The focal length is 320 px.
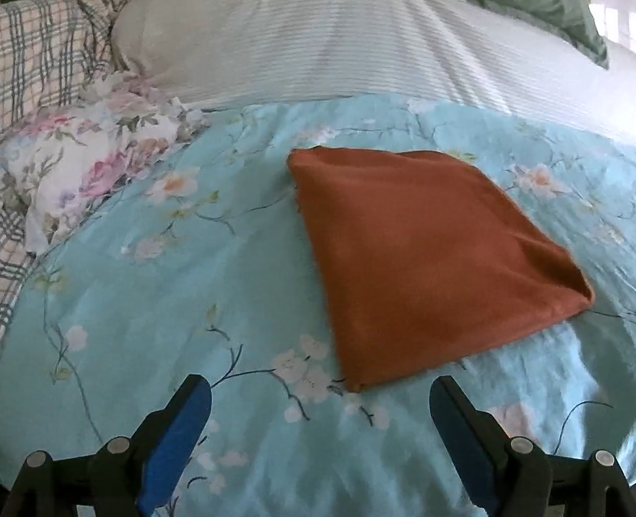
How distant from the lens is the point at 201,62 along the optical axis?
1.874 ft

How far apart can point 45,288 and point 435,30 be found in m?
0.799

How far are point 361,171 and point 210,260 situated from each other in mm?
196

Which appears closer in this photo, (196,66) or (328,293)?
(328,293)

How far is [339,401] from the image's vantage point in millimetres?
196

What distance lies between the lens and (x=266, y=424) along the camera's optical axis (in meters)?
0.187

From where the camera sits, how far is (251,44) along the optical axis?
551 mm

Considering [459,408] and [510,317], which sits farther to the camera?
[510,317]

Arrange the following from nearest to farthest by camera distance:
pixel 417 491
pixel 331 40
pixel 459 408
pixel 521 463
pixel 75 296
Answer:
pixel 521 463
pixel 459 408
pixel 417 491
pixel 75 296
pixel 331 40

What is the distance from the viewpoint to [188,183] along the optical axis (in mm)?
454

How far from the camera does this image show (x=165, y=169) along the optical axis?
497 mm

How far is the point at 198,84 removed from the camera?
0.601 meters

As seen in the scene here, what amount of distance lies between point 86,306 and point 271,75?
1.810 ft

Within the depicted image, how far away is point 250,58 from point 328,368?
24.56 inches

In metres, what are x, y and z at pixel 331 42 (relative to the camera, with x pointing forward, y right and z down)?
(0.550, 0.025, -0.436)

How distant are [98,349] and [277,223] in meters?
0.229

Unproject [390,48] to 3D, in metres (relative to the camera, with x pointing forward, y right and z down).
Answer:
(0.552, 0.144, -0.432)

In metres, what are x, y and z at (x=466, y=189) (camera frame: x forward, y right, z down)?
(0.334, 0.166, -0.080)

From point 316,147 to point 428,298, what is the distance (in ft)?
0.924

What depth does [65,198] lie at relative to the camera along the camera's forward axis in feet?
1.276

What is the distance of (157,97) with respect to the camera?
0.597 meters

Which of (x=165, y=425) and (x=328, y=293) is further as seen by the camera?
(x=328, y=293)

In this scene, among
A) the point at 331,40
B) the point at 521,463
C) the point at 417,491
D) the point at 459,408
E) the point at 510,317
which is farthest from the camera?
the point at 331,40
